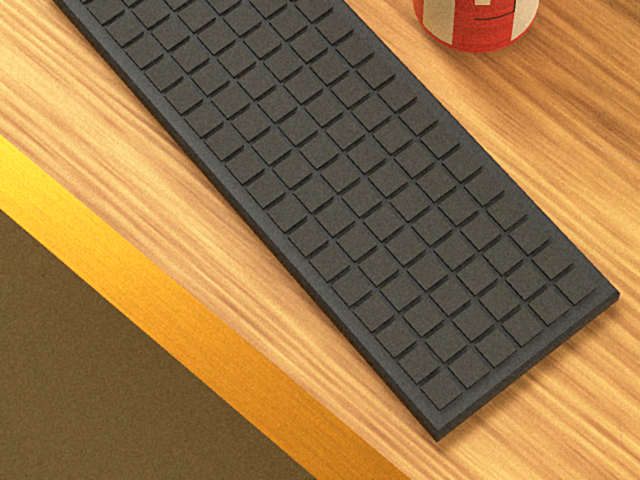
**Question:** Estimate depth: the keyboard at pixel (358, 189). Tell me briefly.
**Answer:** 108.1 cm from the camera.

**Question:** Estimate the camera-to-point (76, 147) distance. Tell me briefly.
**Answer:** The camera is 111.5 cm from point (76, 147).

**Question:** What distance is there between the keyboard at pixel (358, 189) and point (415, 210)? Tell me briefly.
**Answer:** Looks like 3.4 cm.

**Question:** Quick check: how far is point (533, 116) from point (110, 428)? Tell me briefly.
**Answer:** Around 37.7 cm, point to point.

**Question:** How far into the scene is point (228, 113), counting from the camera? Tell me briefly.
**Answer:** Its depth is about 110.3 cm.

